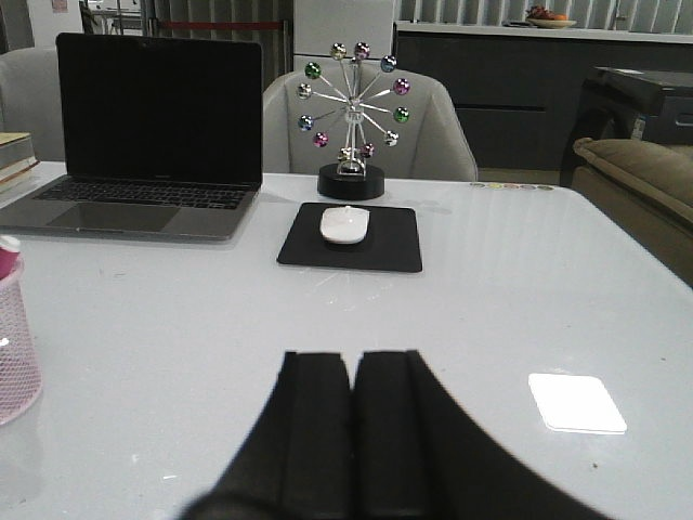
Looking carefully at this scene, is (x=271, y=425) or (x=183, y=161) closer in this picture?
(x=271, y=425)

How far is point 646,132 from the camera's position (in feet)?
5.364

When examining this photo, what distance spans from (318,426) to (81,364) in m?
0.386

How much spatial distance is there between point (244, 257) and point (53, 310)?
0.195 meters

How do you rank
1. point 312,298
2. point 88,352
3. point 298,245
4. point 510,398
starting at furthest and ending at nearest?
point 298,245, point 312,298, point 88,352, point 510,398

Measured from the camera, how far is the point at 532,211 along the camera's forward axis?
0.777m

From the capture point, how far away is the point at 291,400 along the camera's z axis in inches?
3.85

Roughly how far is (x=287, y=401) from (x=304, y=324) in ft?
1.263

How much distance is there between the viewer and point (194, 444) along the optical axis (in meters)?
0.346

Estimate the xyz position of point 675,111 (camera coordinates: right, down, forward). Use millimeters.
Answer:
(997, -409, 1614)

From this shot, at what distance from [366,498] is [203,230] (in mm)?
593

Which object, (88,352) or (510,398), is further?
(88,352)

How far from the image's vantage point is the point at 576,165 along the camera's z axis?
172.3 centimetres

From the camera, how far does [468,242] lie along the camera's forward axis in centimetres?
66.9

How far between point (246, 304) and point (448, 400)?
42.6 cm

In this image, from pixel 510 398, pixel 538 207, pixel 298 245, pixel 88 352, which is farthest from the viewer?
pixel 538 207

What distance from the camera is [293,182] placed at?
0.863 m

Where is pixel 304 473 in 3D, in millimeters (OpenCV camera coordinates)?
(-6, 34, 80)

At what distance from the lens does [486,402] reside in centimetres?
39.4

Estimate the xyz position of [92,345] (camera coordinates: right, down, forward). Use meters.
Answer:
(-0.205, 0.080, 0.440)

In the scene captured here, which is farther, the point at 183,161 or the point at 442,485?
the point at 183,161

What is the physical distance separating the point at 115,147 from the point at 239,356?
1.690 feet

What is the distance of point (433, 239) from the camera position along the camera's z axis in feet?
2.203
